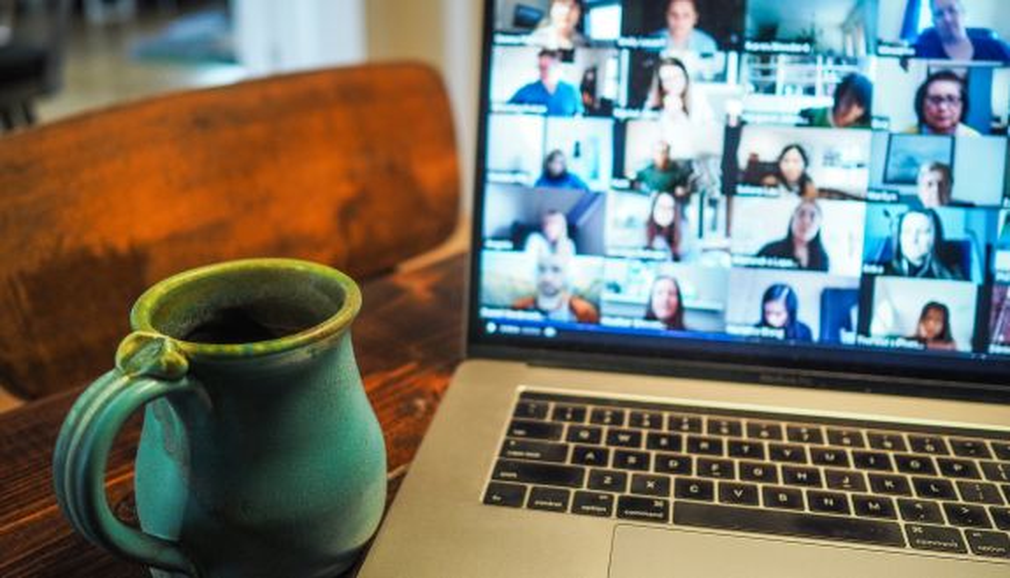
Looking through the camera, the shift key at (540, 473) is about 64.7 centimeters away.
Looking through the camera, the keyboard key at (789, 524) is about 61.2 centimeters away.
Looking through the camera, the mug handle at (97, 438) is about 51.2 centimeters away.
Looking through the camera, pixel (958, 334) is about 70.0 centimeters away.
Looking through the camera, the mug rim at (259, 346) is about 53.6 centimeters away.
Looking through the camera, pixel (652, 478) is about 64.2 centimeters away.
